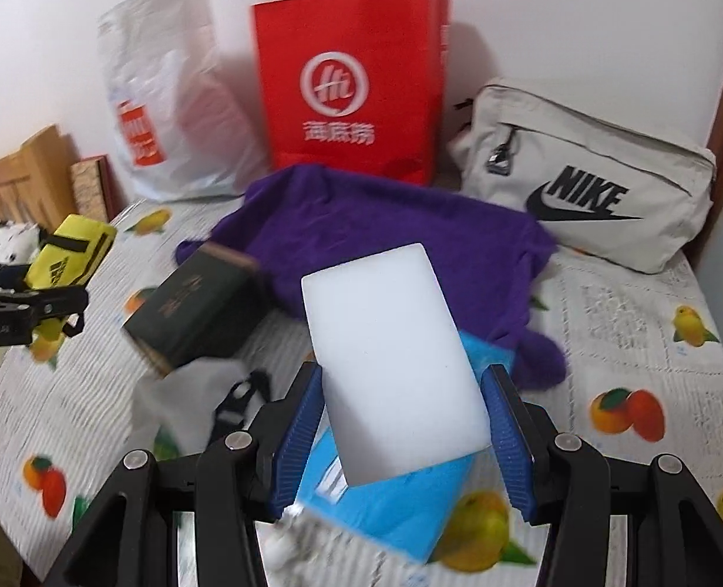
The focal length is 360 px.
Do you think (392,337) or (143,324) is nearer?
(392,337)

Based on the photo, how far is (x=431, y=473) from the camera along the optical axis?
0.585ft

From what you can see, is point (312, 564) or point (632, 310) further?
point (632, 310)

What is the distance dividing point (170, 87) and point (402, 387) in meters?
0.45

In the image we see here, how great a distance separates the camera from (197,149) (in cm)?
42.3

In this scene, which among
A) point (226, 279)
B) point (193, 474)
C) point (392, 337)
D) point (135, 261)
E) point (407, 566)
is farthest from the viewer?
point (135, 261)

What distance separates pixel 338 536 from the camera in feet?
0.66

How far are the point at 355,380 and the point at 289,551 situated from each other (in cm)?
17.1

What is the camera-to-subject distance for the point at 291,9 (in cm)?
32.5

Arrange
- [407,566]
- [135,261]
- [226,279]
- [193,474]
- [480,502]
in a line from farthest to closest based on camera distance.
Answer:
1. [135,261]
2. [226,279]
3. [480,502]
4. [407,566]
5. [193,474]

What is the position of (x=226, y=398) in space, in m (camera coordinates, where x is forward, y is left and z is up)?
(0.249, 0.102, -0.078)

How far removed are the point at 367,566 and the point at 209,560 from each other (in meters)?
0.20

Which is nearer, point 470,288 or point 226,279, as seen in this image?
point 226,279

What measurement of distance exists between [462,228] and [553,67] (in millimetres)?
292

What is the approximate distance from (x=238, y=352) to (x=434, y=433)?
0.819 feet

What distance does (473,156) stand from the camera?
413 mm

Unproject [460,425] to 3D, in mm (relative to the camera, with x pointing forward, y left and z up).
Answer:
(104, -30, -41)

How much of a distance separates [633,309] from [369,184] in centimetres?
35.4

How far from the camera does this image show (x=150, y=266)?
40.7 centimetres

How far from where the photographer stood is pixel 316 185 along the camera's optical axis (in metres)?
0.47

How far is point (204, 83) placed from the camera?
39.0cm

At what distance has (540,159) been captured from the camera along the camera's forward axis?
35.3 cm

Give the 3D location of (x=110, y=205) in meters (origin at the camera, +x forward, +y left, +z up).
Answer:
(0.754, 0.660, 0.217)
